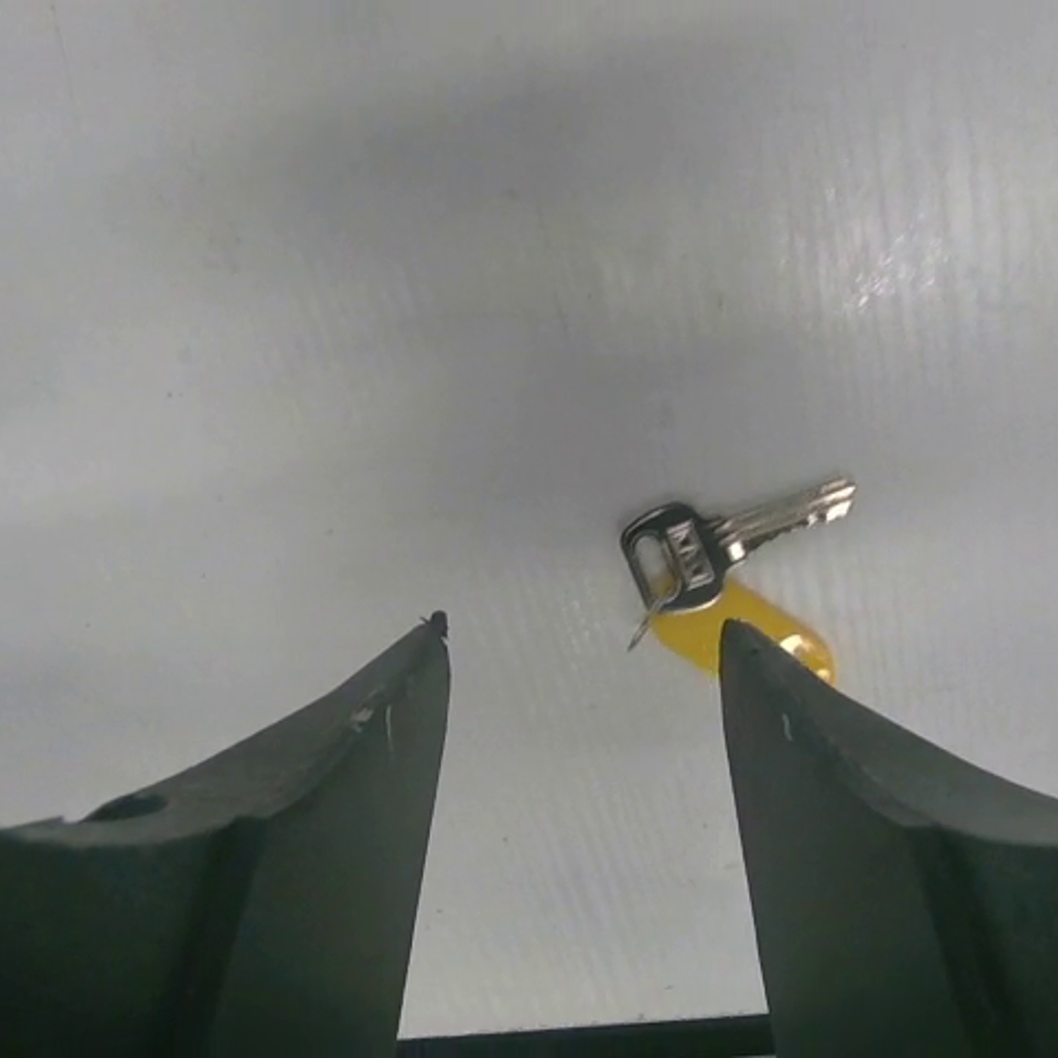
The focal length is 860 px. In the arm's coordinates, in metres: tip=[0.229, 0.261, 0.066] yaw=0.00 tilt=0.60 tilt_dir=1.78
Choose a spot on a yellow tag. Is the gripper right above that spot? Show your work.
Yellow tag: at (688, 633)
Where the gripper would land: (619, 548)
Gap right in the image ≈ 0.016 m
Gap up in the image ≈ -0.021 m
Image right, in the arm's axes = (cos(yaw), sin(yaw)) = (cos(0.00), sin(0.00)) = (1.000, 0.000)
Image up, in the arm's axes = (-sin(yaw), cos(yaw)) = (0.000, 1.000)
Move = gap right × image right + gap up × image up = 0.016 × (1.000, 0.000) + (-0.021) × (0.000, 1.000) = (0.016, -0.021) m
Target = tip + move = (0.229, 0.261) + (0.016, -0.021) = (0.245, 0.240) m
Distance to move = √(0.016² + (-0.021)²) = 0.026 m
Lined up (within 0.02 m)? 0.026 ≥ 0.02, so no
